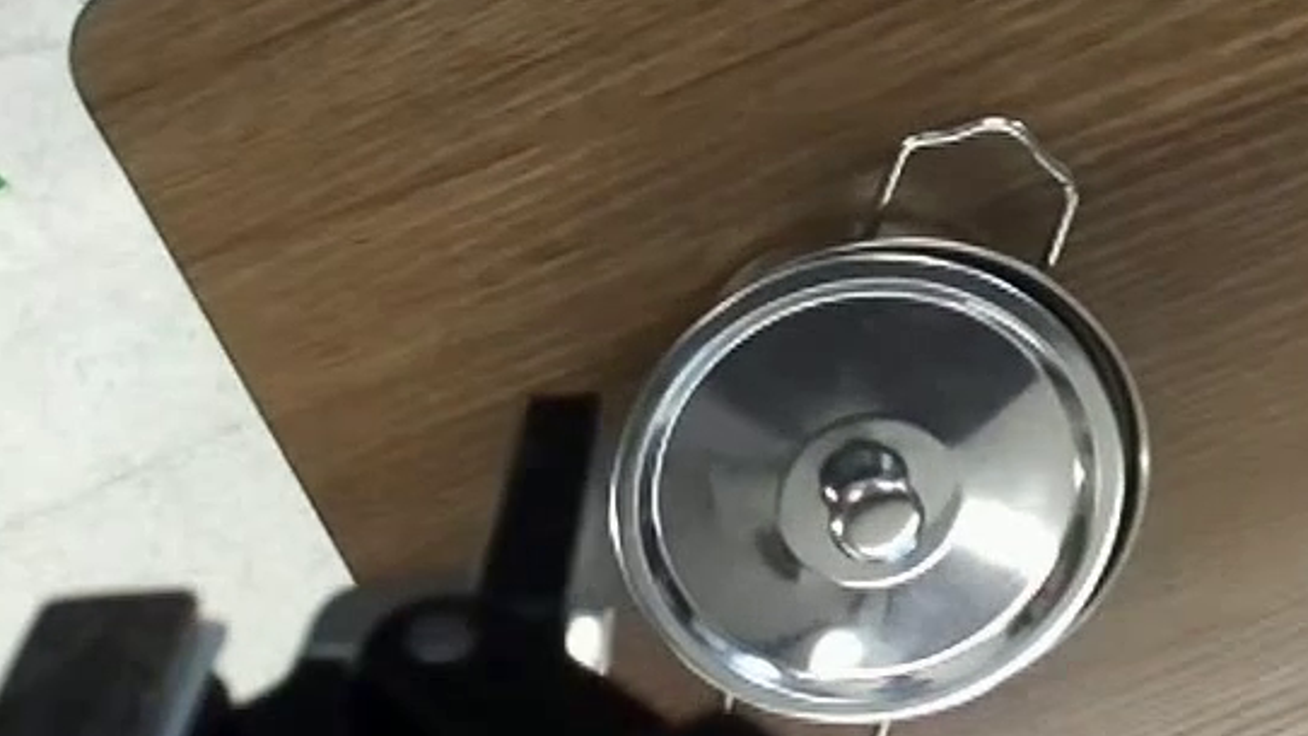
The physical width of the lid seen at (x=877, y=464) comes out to 4 inches.
